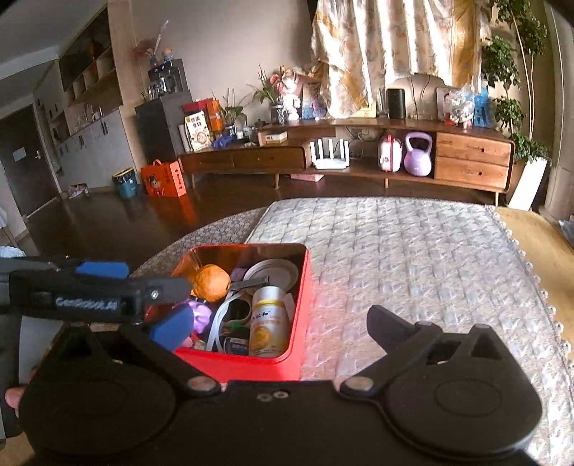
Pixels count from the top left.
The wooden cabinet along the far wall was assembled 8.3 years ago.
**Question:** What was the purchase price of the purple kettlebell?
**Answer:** The photo cannot show that.

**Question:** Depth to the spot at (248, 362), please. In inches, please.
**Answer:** 8.7 inches

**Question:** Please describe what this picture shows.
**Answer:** A black gripper is positioned in a living space near a red bin of assorted items beside a patterned light grey rug, with a long wooden cabinet, plants and a patterned curtain in the background.

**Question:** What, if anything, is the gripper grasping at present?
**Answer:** Nothing appears to be grasped.

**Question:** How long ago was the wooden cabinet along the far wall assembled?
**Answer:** 8.3 years ago.

